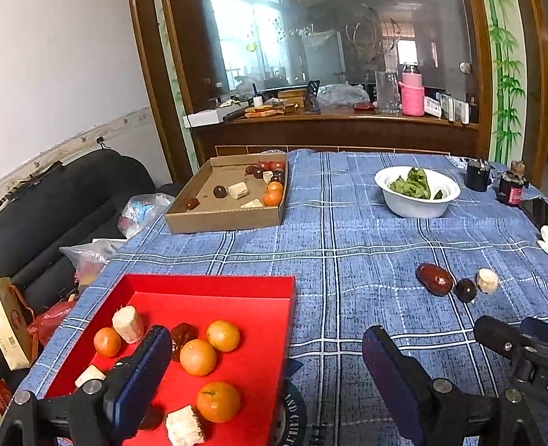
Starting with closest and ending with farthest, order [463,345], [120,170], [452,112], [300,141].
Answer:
[463,345] → [452,112] → [300,141] → [120,170]

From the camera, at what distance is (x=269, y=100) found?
3.557 ft

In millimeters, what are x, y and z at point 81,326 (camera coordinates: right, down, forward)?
(-257, 130, 282)

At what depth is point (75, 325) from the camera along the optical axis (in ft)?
0.928

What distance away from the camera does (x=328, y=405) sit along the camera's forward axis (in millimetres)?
189

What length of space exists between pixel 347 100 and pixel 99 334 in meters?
1.119

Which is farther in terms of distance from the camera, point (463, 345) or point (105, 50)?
point (105, 50)

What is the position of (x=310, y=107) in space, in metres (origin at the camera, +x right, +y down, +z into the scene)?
(0.142, -0.452, 1.002)

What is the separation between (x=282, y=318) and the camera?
0.282 meters

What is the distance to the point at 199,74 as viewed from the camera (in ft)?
3.866

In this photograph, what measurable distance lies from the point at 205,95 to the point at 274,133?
49.0 centimetres

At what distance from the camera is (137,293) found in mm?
345

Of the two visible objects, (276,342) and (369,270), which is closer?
(276,342)

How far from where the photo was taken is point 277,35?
3.407 ft

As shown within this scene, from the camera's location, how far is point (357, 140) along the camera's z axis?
885 mm

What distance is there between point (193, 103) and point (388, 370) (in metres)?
1.336

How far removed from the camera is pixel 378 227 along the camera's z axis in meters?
0.402

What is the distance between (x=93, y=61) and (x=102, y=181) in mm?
773

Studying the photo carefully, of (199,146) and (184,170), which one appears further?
(184,170)

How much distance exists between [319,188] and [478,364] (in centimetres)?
43.5

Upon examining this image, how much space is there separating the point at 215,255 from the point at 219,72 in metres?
1.226

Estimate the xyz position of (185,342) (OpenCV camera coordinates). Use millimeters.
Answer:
(-89, 117, 246)

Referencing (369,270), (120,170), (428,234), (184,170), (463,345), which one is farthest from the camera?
(184,170)
